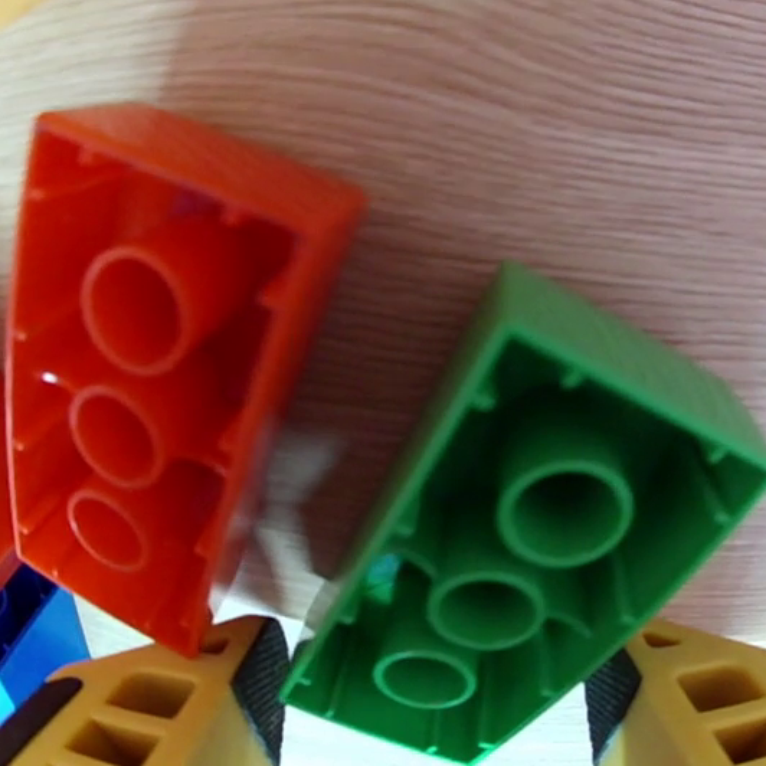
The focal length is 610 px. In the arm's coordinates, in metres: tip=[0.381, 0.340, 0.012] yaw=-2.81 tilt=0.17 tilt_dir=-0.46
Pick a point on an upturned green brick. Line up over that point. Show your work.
Upturned green brick: at (539, 511)
Where the gripper would land: (442, 645)
Gap right in the picture ≈ 0.011 m
Gap up in the picture ≈ 0.039 m
Picture right, in the arm's axes = (cos(yaw), sin(yaw)) = (cos(-2.81), sin(-2.81)) = (-0.946, -0.326)
Picture up, in the arm's axes = (-sin(yaw), cos(yaw)) = (0.326, -0.946)
Move = gap right × picture right + gap up × picture up = 0.011 × (-0.946, -0.326) + 0.039 × (0.326, -0.946) = (0.002, -0.040) m
Target = tip + move = (0.381, 0.340) + (0.002, -0.040) = (0.383, 0.300) m
Distance to move = √(0.002² + (-0.040)²) = 0.040 m
Already lined up (within 0.02 m)? 0.040 ≥ 0.02, so no
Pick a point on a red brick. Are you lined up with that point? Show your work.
Red brick: at (157, 367)
Where the gripper would land: (442, 645)
Gap right in the picture ≈ -0.026 m
Gap up in the picture ≈ 0.056 m
Picture right, in the arm's axes = (cos(yaw), sin(yaw)) = (cos(-2.81), sin(-2.81)) = (-0.946, -0.326)
Picture up, in the arm's axes = (-sin(yaw), cos(yaw)) = (0.326, -0.946)
Move = gap right × picture right + gap up × picture up = -0.026 × (-0.946, -0.326) + 0.056 × (0.326, -0.946) = (0.043, -0.044) m
Target = tip + move = (0.381, 0.340) + (0.043, -0.044) = (0.424, 0.296) m
Distance to move = √(0.043² + (-0.044)²) = 0.062 m
Lined up (within 0.02 m)? 0.062 ≥ 0.02, so no
